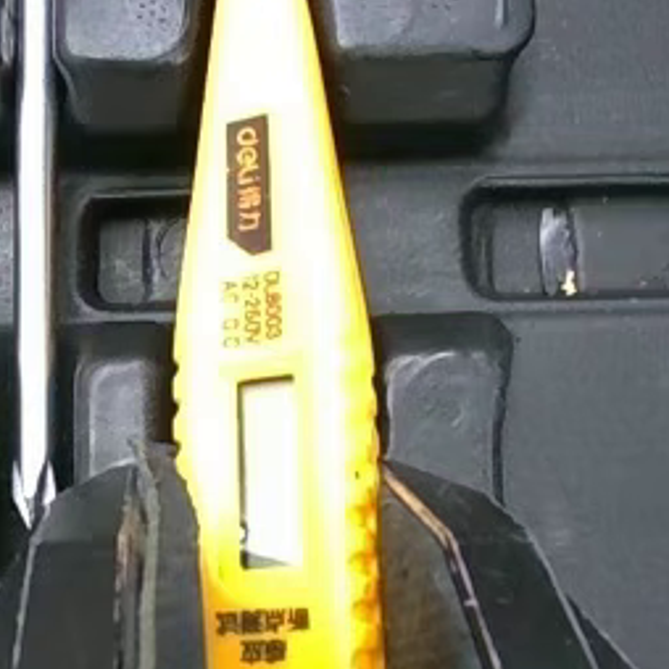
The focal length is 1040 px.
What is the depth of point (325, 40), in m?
0.10
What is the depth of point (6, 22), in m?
0.10
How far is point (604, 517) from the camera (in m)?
0.11
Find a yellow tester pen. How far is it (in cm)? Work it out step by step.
Position in the image: (272, 396)
Opposite edges: (177, 428), (374, 416)
Span in the image = sqrt((374 - 177)^2 + (428 - 416)^2) = 197 px
True span ≈ 1.9 cm
Distance from the camera = focal length * true span / span in the image = 1040 * 1.9 / 197 = 10.0 cm
